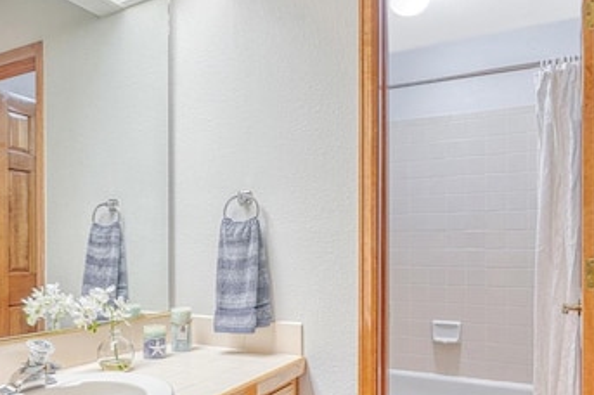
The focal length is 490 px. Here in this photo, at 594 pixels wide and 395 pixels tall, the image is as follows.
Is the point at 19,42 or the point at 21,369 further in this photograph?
the point at 19,42

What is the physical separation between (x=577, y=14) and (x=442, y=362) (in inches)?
81.9

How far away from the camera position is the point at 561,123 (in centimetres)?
247

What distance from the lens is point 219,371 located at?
4.74ft

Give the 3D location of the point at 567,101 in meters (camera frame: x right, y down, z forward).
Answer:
(1.31, -0.45, 2.49)

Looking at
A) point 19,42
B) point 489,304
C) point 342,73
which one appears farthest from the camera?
point 489,304

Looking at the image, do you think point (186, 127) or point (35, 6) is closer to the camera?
point (35, 6)

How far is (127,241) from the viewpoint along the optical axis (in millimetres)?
1772

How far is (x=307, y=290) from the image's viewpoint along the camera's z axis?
5.58ft

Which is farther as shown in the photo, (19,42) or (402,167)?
(402,167)

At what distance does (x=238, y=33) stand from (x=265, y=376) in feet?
4.17

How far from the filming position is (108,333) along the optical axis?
1.61 meters

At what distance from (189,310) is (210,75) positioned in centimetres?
92

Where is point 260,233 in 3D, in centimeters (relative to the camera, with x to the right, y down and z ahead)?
(-14, 14, 177)

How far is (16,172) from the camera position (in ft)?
4.59

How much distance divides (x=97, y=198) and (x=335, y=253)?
2.79 feet

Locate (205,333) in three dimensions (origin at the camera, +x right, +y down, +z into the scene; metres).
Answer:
(-0.36, 0.54, 1.85)

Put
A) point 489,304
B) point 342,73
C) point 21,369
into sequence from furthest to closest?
point 489,304 > point 342,73 > point 21,369

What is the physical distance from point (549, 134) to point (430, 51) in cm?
103

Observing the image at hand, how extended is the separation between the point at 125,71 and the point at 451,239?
6.94 ft

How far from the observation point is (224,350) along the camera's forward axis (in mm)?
1742

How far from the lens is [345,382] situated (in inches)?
63.1

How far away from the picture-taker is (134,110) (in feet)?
6.17
